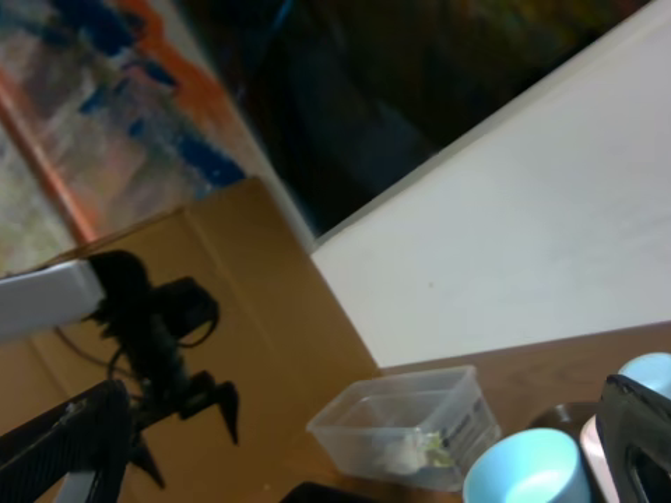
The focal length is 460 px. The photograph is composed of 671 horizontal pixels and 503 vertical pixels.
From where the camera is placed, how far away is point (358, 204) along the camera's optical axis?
101.8 centimetres

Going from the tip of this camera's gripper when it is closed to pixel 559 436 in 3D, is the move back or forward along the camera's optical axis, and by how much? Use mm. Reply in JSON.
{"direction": "forward", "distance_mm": 340}

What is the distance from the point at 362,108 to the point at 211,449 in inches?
29.80

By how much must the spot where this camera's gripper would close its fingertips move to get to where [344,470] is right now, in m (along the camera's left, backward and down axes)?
(-0.009, -0.650, 0.325)

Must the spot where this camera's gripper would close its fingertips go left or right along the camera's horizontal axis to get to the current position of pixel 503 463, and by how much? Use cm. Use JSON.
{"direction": "right", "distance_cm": 17.4}

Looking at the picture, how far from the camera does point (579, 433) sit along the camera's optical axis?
0.287 feet

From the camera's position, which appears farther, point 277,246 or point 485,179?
point 277,246

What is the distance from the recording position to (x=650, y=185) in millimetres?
535

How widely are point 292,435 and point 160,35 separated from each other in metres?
1.035

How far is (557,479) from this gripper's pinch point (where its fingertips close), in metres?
0.454

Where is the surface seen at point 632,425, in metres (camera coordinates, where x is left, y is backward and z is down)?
(-0.049, -0.072, 0.029)

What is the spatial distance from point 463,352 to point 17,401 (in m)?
0.817

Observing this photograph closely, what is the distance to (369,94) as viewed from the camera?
0.856m

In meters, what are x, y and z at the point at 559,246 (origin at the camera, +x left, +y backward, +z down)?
(-0.341, -0.665, -0.007)

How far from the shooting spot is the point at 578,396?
1.845 feet

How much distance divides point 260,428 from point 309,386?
0.148m

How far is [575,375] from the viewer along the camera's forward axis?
610mm

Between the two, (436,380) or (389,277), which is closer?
(436,380)

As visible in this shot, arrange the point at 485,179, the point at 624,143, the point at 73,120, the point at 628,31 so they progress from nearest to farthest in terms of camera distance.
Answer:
1. the point at 628,31
2. the point at 624,143
3. the point at 485,179
4. the point at 73,120

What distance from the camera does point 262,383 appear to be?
1.044m

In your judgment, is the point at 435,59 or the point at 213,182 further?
the point at 213,182

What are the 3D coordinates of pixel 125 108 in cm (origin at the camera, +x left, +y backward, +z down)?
(48.6, -108.1, -33.3)

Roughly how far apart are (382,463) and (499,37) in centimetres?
62.3

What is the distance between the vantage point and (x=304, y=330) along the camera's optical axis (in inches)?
44.50

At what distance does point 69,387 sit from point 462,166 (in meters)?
0.794

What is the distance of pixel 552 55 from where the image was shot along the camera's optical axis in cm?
57.7

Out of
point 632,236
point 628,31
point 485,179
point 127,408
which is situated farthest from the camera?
point 485,179
